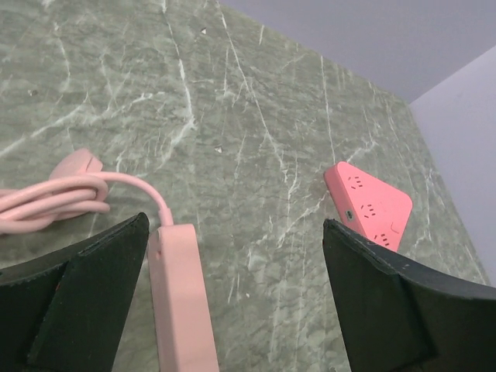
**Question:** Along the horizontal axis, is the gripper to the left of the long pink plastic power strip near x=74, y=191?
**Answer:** No

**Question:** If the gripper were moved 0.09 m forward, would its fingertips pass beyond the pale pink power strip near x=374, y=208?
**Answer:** No

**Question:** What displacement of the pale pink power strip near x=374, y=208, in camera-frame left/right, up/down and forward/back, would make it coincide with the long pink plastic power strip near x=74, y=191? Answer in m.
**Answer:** Left 0.286 m / up 0.025 m / back 0.204 m

